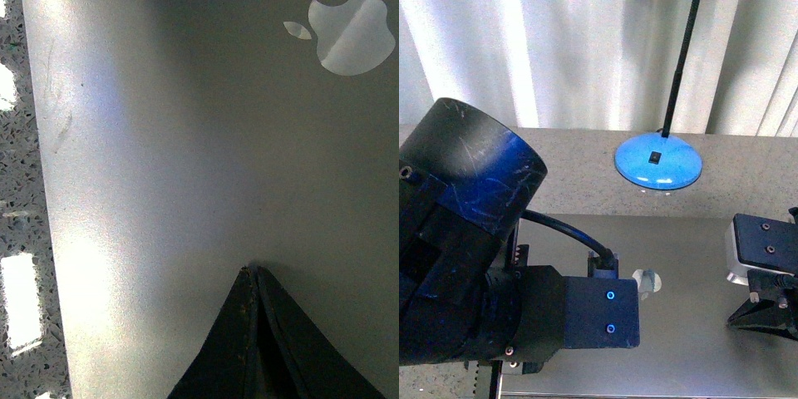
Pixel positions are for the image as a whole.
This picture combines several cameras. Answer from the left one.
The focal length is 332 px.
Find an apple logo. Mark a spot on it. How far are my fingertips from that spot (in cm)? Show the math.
Where the fingertips would meet: at (244, 278), depth ≈ 10.0 cm
Apple logo: at (351, 35), depth ≈ 10.6 cm
Forward = object depth - fingertip depth = 10.6 - 10.0 = 0.6 cm
Right of the fingertips ≈ 3.5 cm
Down from the fingertips ≈ -7.7 cm
Total distance = √(forward² + right² + down²) = √(0.6² + 3.5² + (-7.7)²) = 8.5 cm
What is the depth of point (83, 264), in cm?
10.3
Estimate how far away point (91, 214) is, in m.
0.105
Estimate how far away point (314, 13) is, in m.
0.107
